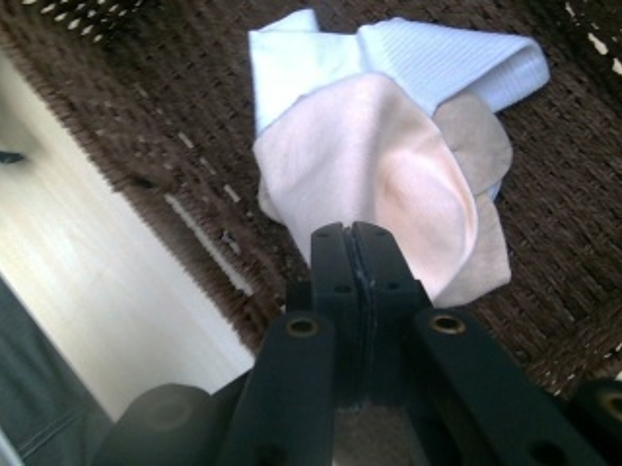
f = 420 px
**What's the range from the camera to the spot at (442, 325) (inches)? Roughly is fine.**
In camera coordinates, the spot at (442, 325) has a depth of 3 in.

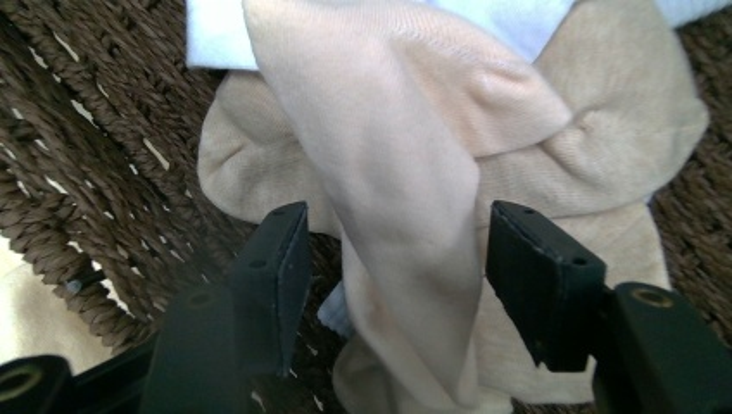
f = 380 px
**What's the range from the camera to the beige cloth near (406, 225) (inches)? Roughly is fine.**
In camera coordinates, the beige cloth near (406, 225) has a depth of 4 in.

